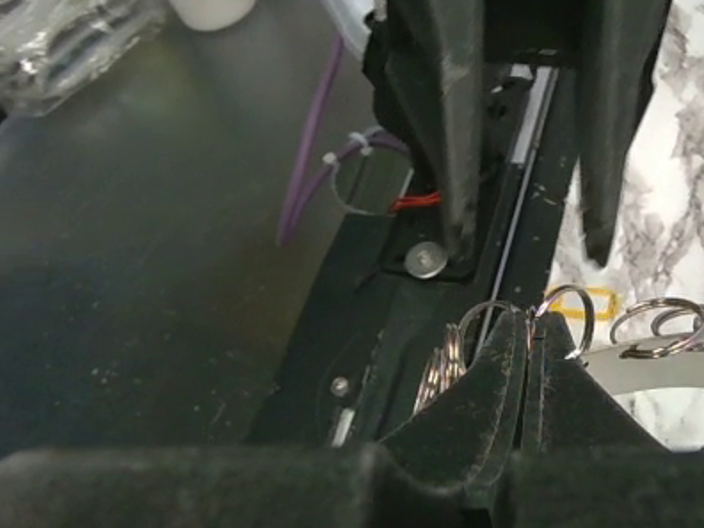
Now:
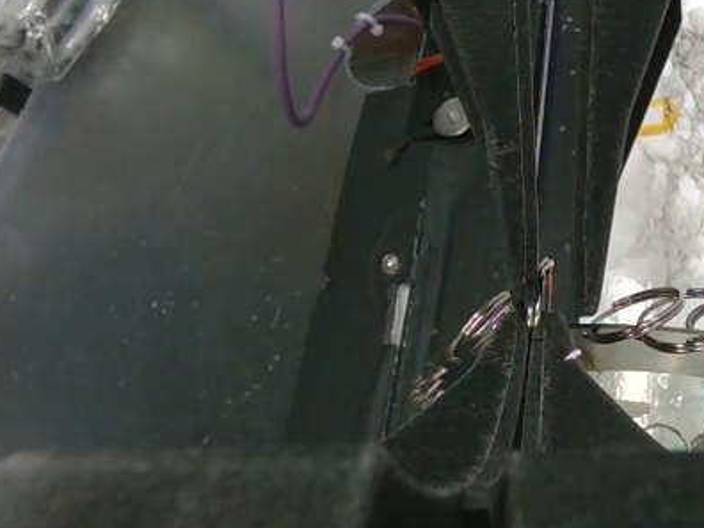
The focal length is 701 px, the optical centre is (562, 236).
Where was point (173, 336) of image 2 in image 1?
[109, 409]
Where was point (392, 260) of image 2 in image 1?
[342, 383]
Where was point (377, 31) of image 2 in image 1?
[367, 151]
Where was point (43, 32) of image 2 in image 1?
[40, 69]
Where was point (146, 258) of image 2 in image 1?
[96, 322]
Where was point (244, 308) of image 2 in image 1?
[188, 396]
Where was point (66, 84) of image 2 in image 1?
[47, 121]
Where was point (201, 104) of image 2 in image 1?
[183, 178]
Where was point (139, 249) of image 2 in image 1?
[90, 310]
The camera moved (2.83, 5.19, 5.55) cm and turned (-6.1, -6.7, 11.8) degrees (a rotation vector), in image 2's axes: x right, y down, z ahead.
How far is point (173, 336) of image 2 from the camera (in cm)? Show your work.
Match in image 1: (109, 409)
Lens distortion: too large to triangulate
Depth ≈ 43.4 cm
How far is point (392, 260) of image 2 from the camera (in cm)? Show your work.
Match in image 1: (342, 383)
Lens distortion: small
Corrected for the turn = (342, 383) rotated by (6.1, 6.7, -11.8) degrees = (457, 336)
Parallax in y = 336 - 260 = 76 px
Pixels from centre = 336 - 236 = 100 px
Depth = (focal length × move down - pixels from centre × move ahead) / parallax = (701 × 5.19 - 100 × 5.55) / 76 = (3638.19 - 555) / 76 = 3083.19 / 76 = 40.6 cm
